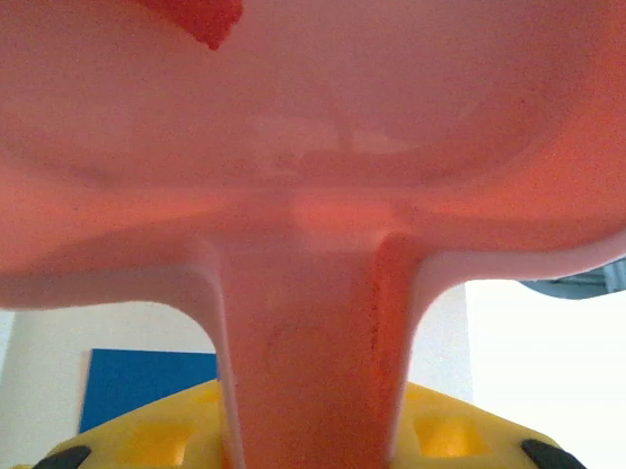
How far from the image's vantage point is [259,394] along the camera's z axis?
6.4cm

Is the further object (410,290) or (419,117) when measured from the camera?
(419,117)

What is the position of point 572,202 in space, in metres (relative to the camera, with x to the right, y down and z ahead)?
(0.043, -0.005, 0.075)

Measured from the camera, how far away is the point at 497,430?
6.8 cm

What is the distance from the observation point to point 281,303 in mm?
63

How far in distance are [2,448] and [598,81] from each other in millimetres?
950

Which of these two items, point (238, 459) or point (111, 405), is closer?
point (238, 459)

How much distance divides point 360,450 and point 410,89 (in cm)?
6.4

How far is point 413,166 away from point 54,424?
0.89 m

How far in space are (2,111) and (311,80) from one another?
0.06 m

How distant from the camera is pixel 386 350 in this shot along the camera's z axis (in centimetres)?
6.5

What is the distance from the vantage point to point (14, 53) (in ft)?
0.25

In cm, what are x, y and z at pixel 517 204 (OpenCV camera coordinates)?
(3.6, -0.5, 7.9)

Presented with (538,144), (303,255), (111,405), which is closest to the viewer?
(303,255)

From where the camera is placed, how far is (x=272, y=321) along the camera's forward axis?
6.3 centimetres

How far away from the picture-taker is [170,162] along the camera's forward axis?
82 millimetres

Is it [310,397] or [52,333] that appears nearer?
[310,397]

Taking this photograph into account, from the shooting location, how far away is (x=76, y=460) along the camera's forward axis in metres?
0.06

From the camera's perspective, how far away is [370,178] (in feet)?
0.28

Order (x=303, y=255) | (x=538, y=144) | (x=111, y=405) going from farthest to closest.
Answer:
(x=111, y=405) > (x=538, y=144) > (x=303, y=255)

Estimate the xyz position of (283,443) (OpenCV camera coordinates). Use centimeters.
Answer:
(-0.4, 3.1, 6.6)

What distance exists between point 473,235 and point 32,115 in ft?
0.26
